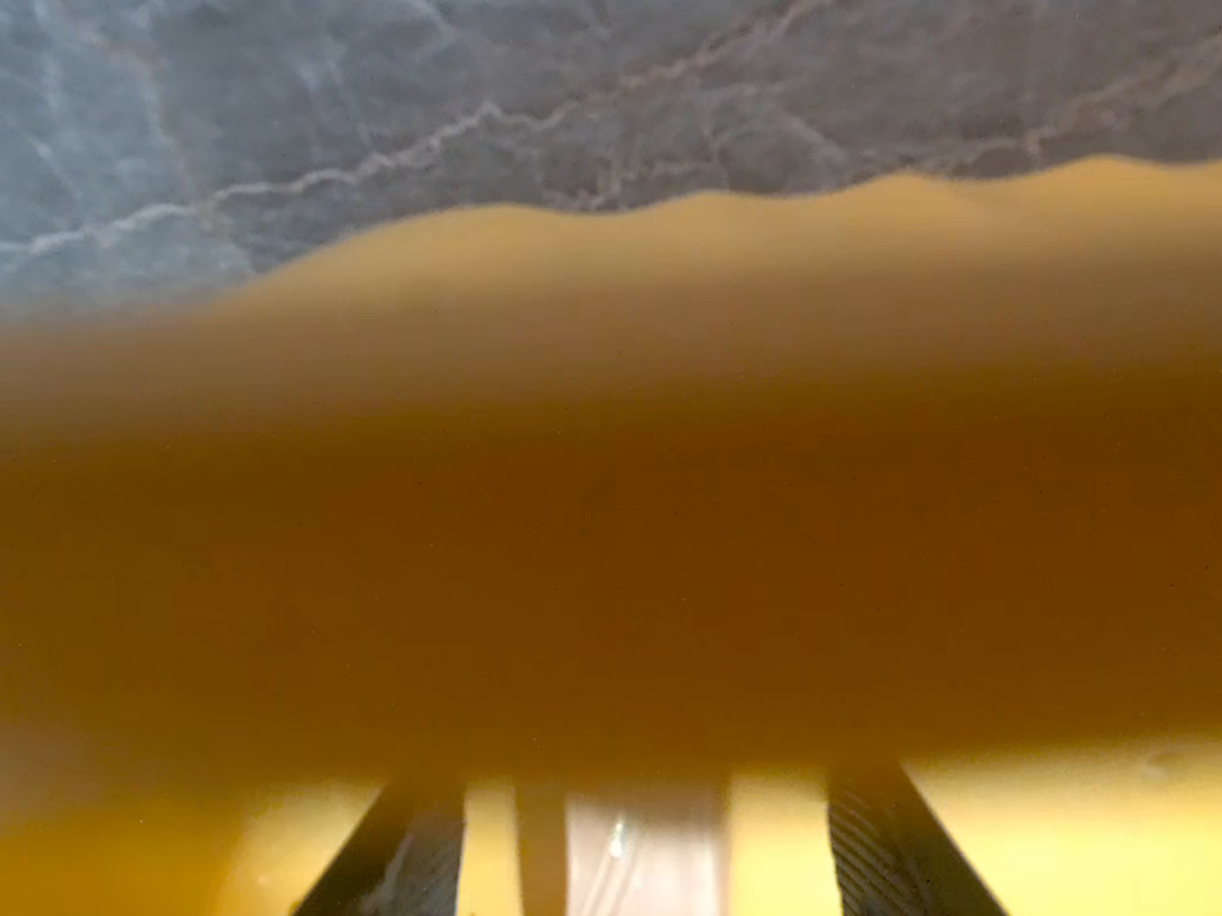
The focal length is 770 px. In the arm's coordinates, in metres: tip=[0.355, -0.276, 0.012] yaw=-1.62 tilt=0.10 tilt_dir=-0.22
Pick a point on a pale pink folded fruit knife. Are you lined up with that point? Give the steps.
Pale pink folded fruit knife: pixel (640, 914)
Where the gripper would land: (631, 781)
Error right in the picture ≈ 0.001 m
Error up in the picture ≈ -0.012 m
Picture right, in the arm's axes = (cos(yaw), sin(yaw)) = (cos(-1.62), sin(-1.62)) = (-0.049, -0.999)
Picture up, in the arm's axes = (-sin(yaw), cos(yaw)) = (0.999, -0.049)
Move = error right × picture right + error up × picture up = 0.001 × (-0.049, -0.999) + (-0.012) × (0.999, -0.049) = (-0.012, 0.000) m
Goal = tip + move = (0.355, -0.276) + (-0.012, 0.000) = (0.343, -0.276) m
Length of the move = √((-0.012)² + 0.000²) = 0.012 m
Lined up (within 0.02 m)? 0.012 < 0.02, so yes
